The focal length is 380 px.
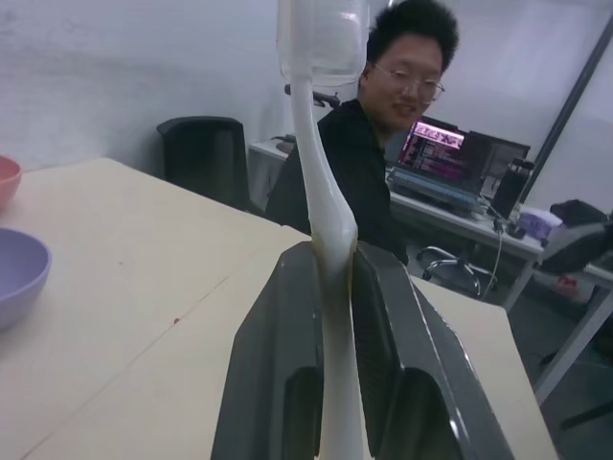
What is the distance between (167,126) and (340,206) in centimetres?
102.9

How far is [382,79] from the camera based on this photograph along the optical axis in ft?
2.689

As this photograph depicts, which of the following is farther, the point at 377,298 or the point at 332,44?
the point at 332,44

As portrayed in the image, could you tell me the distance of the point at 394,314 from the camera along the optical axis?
66 millimetres

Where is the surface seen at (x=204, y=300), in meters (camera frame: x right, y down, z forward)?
(-0.125, 0.085, 0.461)

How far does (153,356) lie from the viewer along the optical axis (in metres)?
0.363

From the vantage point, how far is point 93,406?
0.300 meters

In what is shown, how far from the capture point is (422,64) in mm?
790

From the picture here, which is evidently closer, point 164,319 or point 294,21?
point 294,21

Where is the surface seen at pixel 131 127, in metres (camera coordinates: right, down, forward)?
(-0.436, -0.259, 0.935)

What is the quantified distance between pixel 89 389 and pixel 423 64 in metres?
0.805

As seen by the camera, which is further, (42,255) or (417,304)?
(42,255)

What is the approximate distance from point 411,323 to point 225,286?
1.500ft

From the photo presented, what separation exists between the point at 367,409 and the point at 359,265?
30mm

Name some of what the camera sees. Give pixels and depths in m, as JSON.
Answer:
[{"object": "toothbrush", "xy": [327, 230], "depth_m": 0.092}]

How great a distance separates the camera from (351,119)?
862mm

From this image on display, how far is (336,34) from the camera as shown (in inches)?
3.96

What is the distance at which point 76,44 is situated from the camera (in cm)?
74.0
